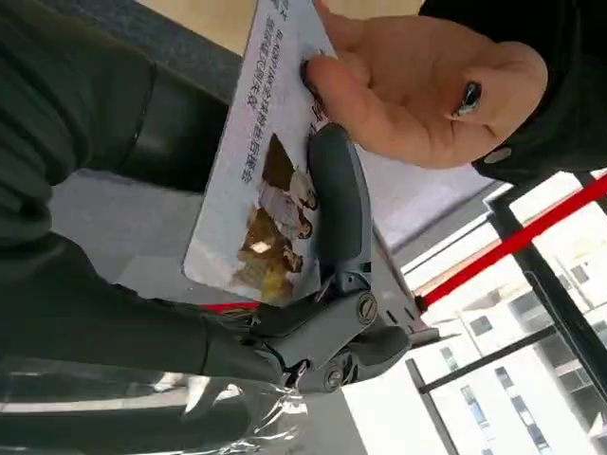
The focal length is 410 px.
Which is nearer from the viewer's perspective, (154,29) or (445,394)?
(154,29)

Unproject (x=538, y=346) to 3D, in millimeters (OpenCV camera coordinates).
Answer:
(1837, 933, 3041)

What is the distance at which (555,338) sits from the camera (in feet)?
9.744

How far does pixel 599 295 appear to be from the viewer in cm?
275.7

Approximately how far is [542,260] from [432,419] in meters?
1.675

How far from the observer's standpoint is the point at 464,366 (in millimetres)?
3444

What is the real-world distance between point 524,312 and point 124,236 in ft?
9.676

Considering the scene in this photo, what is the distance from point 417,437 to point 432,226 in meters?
1.726

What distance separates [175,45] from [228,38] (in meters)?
0.914

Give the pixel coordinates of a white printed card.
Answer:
(269, 156)

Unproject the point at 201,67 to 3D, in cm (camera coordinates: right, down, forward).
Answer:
(-31.9, -50.5, 132.5)

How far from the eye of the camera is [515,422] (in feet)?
10.123

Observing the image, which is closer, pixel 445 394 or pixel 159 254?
pixel 159 254

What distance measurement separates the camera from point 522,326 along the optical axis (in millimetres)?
3169

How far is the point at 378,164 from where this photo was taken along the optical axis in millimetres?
2248

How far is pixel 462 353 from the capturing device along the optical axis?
3.492m

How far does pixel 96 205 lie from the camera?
1.736 meters

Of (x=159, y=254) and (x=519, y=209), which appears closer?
(x=159, y=254)
